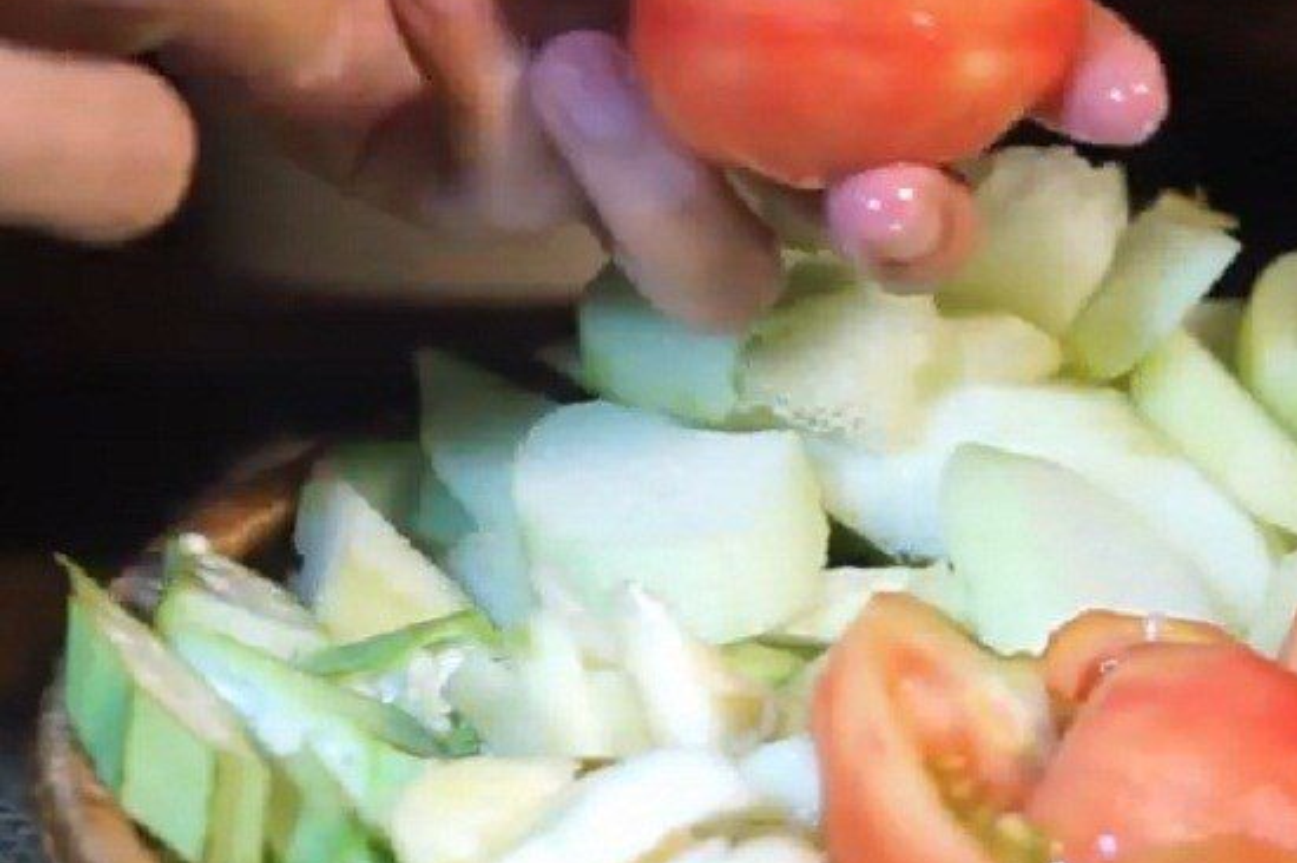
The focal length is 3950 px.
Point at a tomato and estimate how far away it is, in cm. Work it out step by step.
Location: (843, 31)
Edges: (630, 27), (1078, 36)
Apparent size = √((1078 - 630)² + (36 - 27)²) = 448 px
True size ≈ 6.8 cm
Depth = focal length · true size / apparent size = 3950 · 6.8 / 448 = 60.0 cm
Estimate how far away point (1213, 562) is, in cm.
65.5
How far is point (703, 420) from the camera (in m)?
0.663
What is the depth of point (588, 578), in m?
0.633
